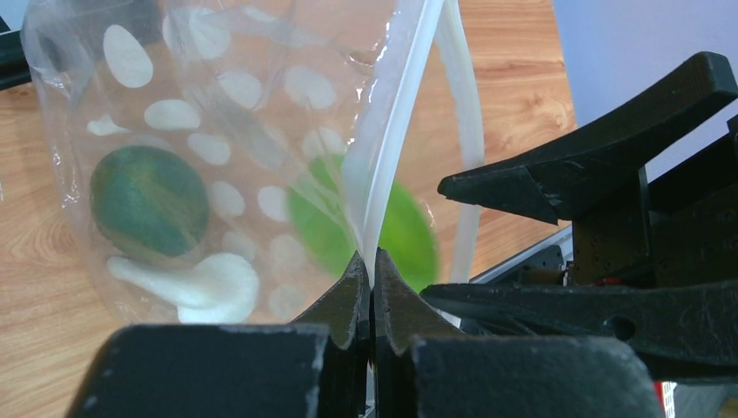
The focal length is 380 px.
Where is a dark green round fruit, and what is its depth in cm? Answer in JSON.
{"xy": [147, 187], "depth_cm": 26.6}
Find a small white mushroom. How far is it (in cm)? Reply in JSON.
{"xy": [211, 291], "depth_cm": 28.1}
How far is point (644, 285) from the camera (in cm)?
15.4
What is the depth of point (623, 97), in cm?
62.7
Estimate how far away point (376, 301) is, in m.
0.095
